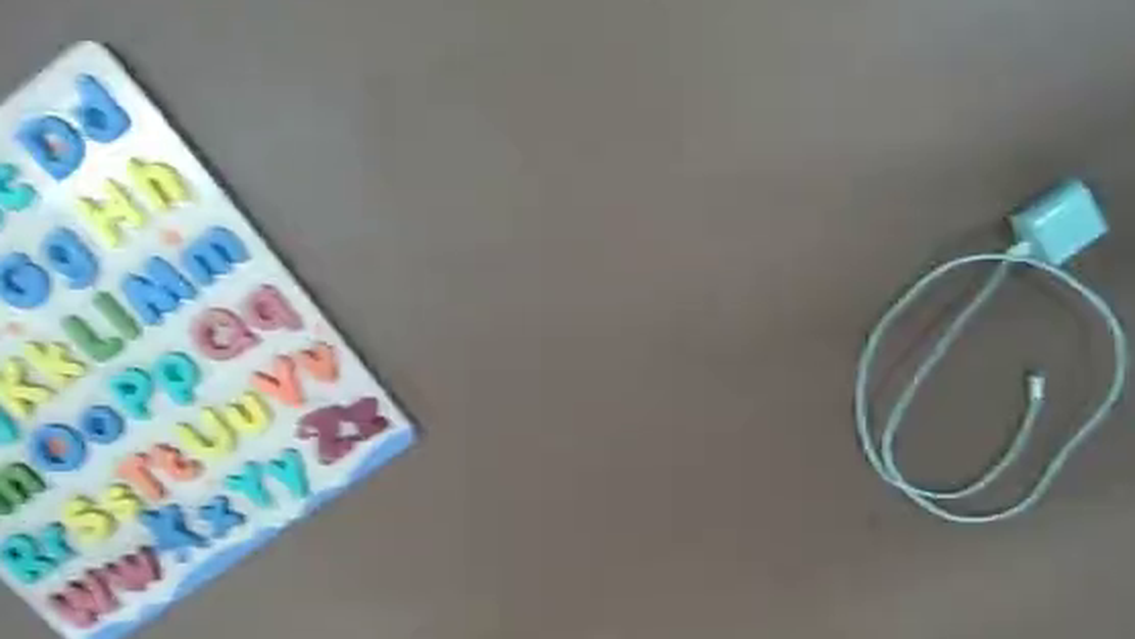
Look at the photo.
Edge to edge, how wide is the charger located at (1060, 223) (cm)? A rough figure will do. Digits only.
20
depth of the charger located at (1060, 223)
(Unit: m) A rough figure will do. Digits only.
0.51
